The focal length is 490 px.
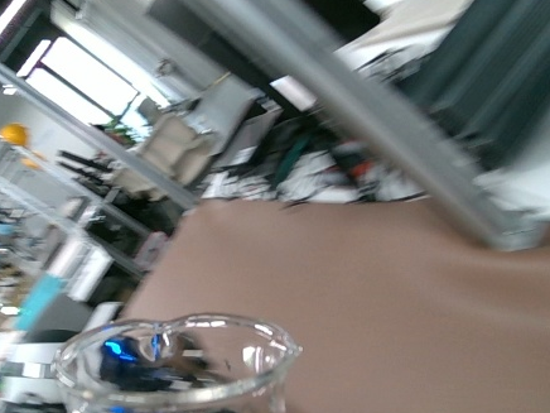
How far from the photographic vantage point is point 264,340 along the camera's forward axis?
0.430 feet

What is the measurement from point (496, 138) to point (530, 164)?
4.9cm

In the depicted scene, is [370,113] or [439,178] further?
[439,178]

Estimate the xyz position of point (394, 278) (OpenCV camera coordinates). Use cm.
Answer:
(14.7, 9.0, 62.0)

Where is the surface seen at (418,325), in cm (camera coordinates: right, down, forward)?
(15.5, 13.0, 54.3)

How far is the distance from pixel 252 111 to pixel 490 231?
1.103m

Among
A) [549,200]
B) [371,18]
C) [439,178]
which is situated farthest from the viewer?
[371,18]

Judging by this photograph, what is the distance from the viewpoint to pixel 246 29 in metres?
0.394

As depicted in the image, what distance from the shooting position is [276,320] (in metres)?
0.778

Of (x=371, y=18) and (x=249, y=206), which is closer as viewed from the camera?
(x=371, y=18)

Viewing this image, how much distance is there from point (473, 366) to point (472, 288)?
0.086 m

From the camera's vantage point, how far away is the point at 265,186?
1.165 metres

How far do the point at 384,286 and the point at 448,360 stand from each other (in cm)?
15.2

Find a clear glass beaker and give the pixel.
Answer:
(172, 408)

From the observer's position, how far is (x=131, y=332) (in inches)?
5.21

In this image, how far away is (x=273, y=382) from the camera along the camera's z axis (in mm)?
104

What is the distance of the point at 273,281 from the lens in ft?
2.841

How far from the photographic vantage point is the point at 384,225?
0.702 m
